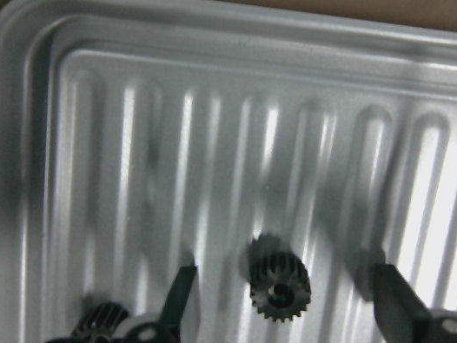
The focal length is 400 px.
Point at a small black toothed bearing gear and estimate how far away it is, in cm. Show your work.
Location: (280, 281)
Opposite edges: (280, 252), (280, 319)
Apparent size = 319 - 252 = 67 px
Actual size ≈ 2.3 cm
Depth = focal length × actual size / apparent size = 400 × 2.3 / 67 = 13.7 cm
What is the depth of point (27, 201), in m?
0.15
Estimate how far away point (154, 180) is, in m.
0.15
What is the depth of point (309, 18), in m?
0.13
